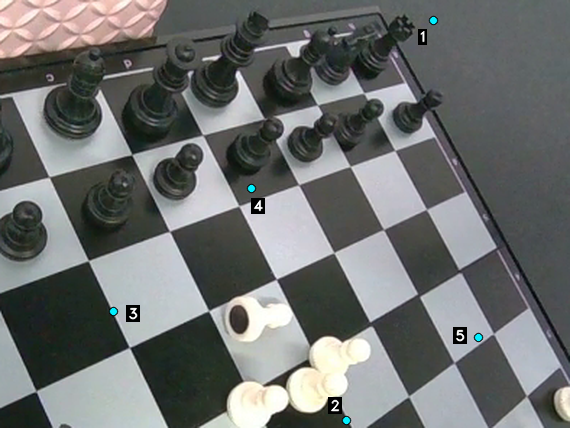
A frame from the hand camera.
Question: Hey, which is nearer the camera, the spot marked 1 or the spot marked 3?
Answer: The spot marked 3.

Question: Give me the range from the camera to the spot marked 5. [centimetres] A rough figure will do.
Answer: 26 cm.

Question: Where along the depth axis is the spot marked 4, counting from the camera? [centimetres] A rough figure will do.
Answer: 23 cm.

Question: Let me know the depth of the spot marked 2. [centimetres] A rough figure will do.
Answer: 21 cm.

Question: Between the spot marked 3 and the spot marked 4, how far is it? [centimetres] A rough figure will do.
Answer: 8 cm.

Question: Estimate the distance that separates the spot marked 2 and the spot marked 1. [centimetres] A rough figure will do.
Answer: 26 cm.

